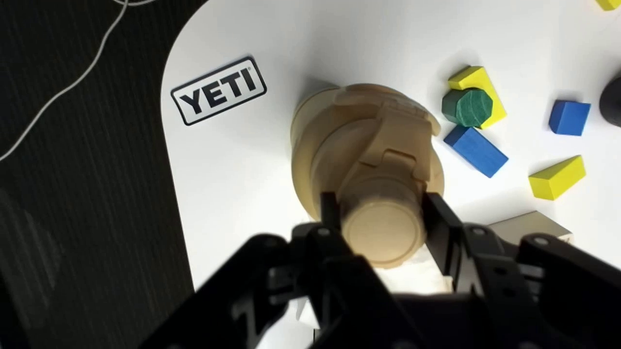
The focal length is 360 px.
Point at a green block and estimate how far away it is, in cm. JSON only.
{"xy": [466, 104], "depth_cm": 36.3}
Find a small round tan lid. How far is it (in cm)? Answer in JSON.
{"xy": [382, 219], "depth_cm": 15.5}
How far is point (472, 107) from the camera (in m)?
0.363
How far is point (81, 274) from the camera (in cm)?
137.6
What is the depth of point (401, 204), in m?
0.154
